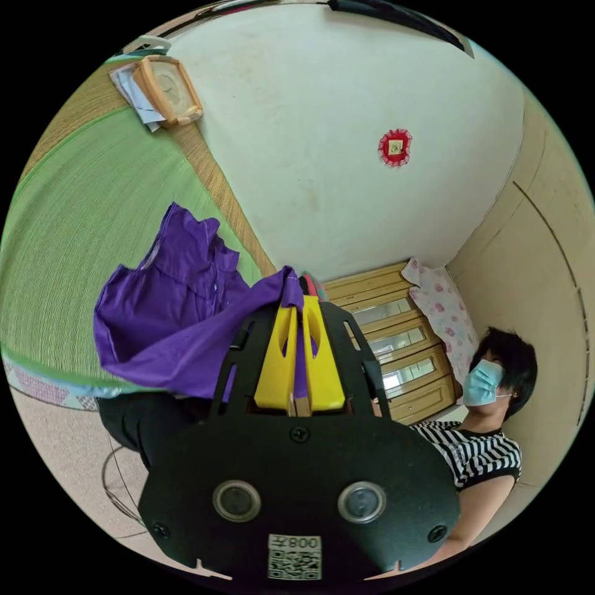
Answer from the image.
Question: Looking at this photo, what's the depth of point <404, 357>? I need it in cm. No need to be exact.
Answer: Looks like 180 centimetres.

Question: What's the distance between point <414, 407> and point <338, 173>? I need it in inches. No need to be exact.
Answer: About 95 inches apart.

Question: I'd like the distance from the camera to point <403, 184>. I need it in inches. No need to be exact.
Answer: Around 42 inches.

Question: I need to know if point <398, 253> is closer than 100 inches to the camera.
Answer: yes

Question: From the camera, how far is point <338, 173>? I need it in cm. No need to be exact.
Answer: Roughly 99 centimetres.

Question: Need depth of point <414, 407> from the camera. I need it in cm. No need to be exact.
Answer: It's about 155 centimetres away.

